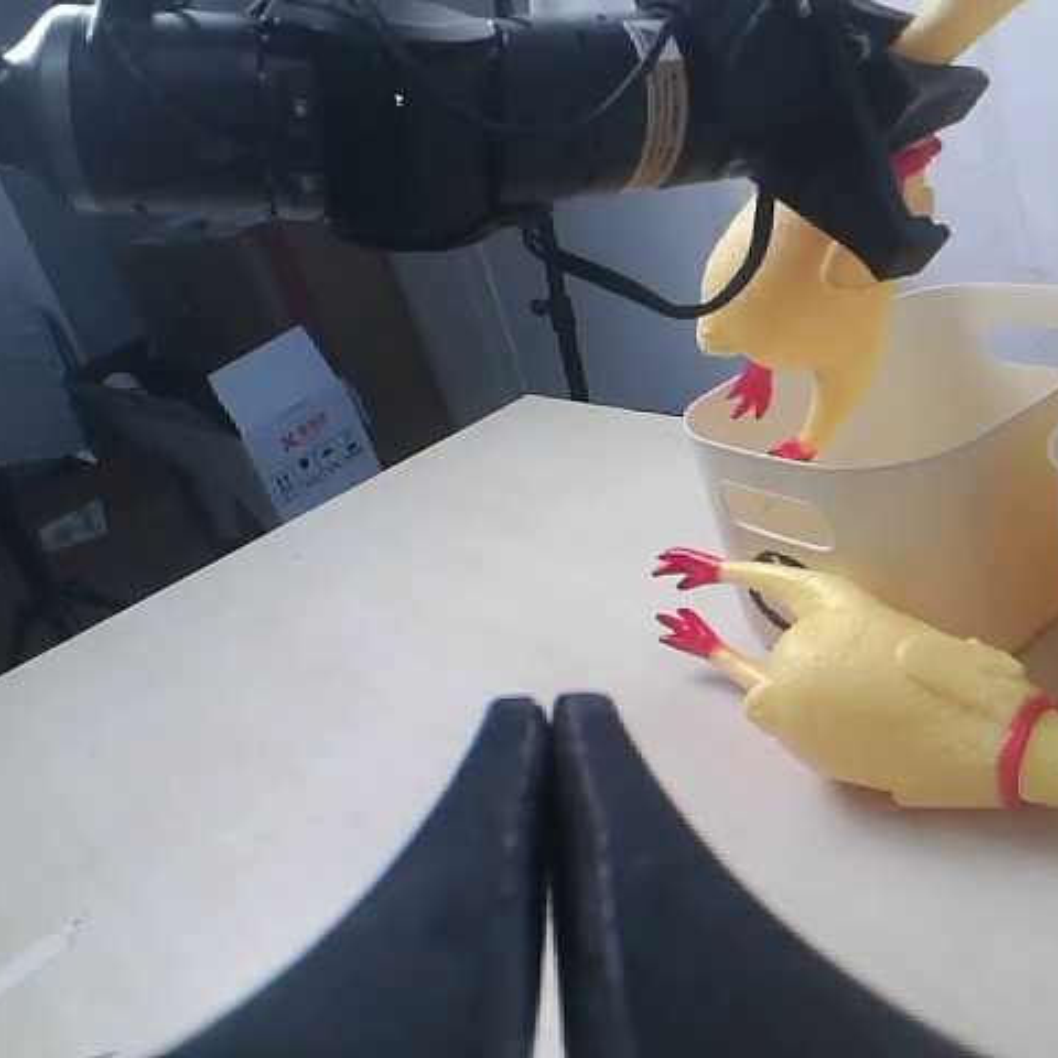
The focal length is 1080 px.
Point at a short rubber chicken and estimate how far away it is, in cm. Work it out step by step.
Pixel: (918, 715)
Edge pixels: (917, 807), (990, 649)
Span in the image = √((990 − 917)² + (807 − 649)²) = 174 px
Real span ≈ 7.8 cm
Depth = focal length × real span ÷ span in the image = 1080 × 7.8 ÷ 174 = 48.4 cm
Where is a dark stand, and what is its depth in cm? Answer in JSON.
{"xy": [51, 605], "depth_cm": 198.3}
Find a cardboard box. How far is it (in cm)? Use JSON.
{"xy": [292, 446], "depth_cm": 203.6}
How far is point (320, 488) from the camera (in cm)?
207.9
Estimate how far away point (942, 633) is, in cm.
49.2
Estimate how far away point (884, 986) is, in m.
0.424
